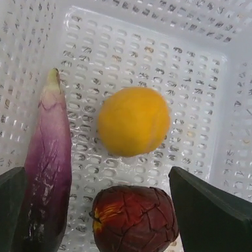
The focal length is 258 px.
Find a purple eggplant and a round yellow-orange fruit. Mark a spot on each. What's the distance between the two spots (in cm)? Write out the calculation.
Purple eggplant: at (46, 196), depth ≈ 19.0 cm
Round yellow-orange fruit: at (133, 121), depth ≈ 20.3 cm
Difference in the image plane ≈ 8.7 cm
Depth difference = 20.3 - 19.0 = 1.3 cm
Total distance = √(difference in the image plane² + depth difference²) = √(8.7² + 1.3²) = 8.8 cm
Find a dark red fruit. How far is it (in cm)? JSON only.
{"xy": [135, 224], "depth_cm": 18.7}
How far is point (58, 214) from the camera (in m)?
0.194
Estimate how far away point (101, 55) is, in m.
0.260
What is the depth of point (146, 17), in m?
0.257
